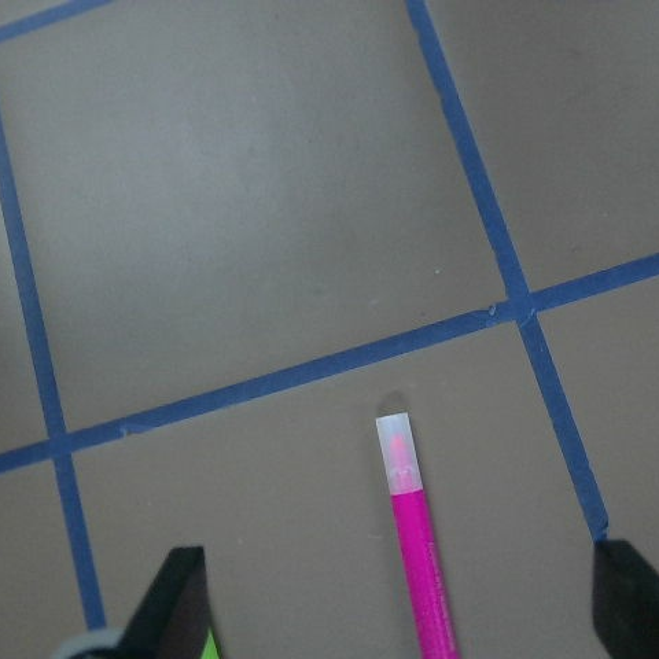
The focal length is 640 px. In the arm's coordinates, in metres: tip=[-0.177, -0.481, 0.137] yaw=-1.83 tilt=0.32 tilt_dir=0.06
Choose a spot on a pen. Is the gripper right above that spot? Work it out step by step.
Pen: at (435, 634)
Going straight down, the gripper lands at: (407, 514)
Gap right in the picture ≈ 0.010 m
Gap up in the picture ≈ -0.051 m
Picture right, in the arm's axes = (cos(yaw), sin(yaw)) = (cos(-1.83), sin(-1.83)) = (-0.256, -0.967)
Picture up, in the arm's axes = (-sin(yaw), cos(yaw)) = (0.967, -0.256)
Move = gap right × picture right + gap up × picture up = 0.010 × (-0.256, -0.967) + (-0.051) × (0.967, -0.256) = (-0.052, 0.003) m
New position = tip + move = (-0.177, -0.481) + (-0.052, 0.003) = (-0.229, -0.478) m
Distance to move = √((-0.052)² + 0.003²) = 0.052 m
Lined up (within 0.02 m)? 0.052 ≥ 0.02, so no
